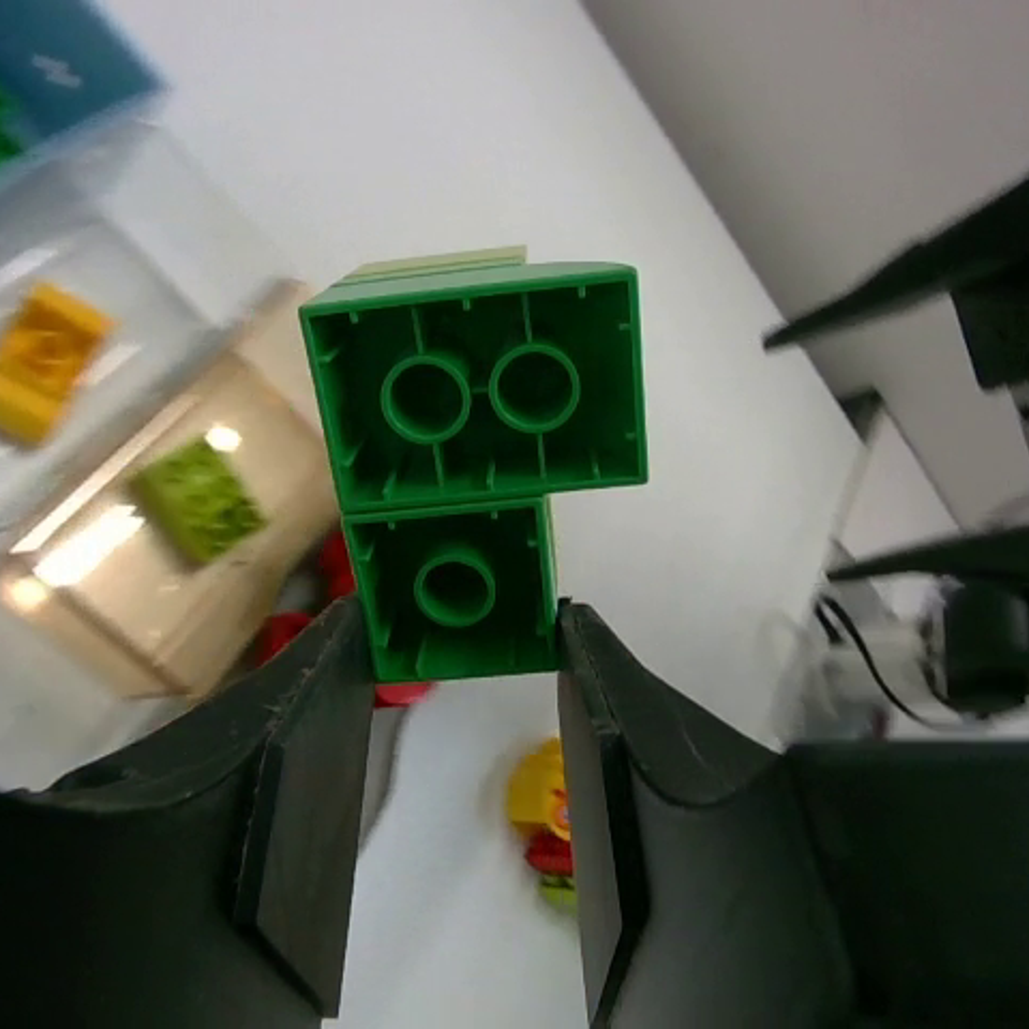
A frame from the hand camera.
Q: If the green brick near (455, 579) were shoved sideways into the green lego near (187, 491), which side of the green brick near (455, 579) would take the hit, left or right, as the camera sees it?
A: left
Q: A laser rangefinder at the camera fires one pulse that strikes both the green brick near (455, 579) and the green lego near (187, 491). Does the reflection off the green brick near (455, 579) come back later?
A: no
Q: Moving rightward in the image from the green lego near (187, 491), is the gripper heading toward or away from the green brick near (455, 579)?
A: toward
